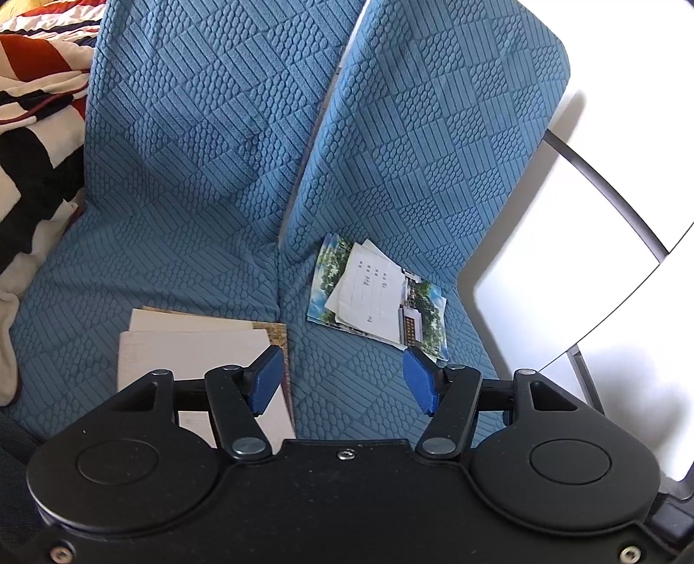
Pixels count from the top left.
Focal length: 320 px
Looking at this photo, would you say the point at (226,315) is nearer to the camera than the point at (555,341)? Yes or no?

yes

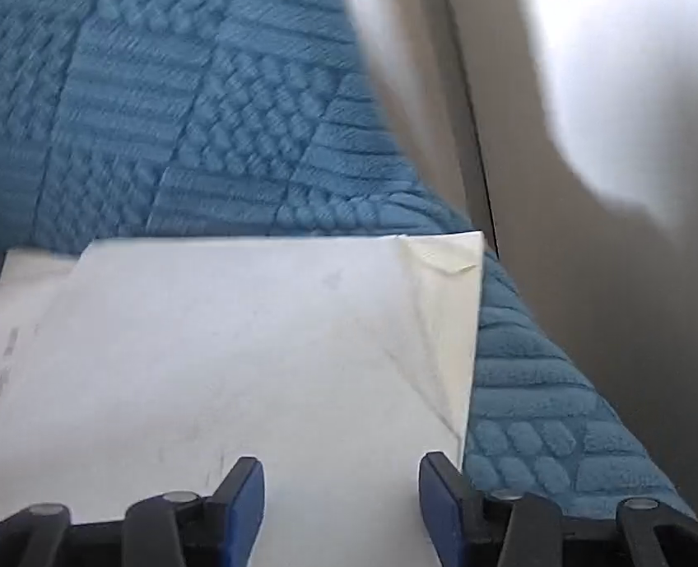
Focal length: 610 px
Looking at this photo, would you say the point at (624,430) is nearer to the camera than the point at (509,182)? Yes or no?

yes

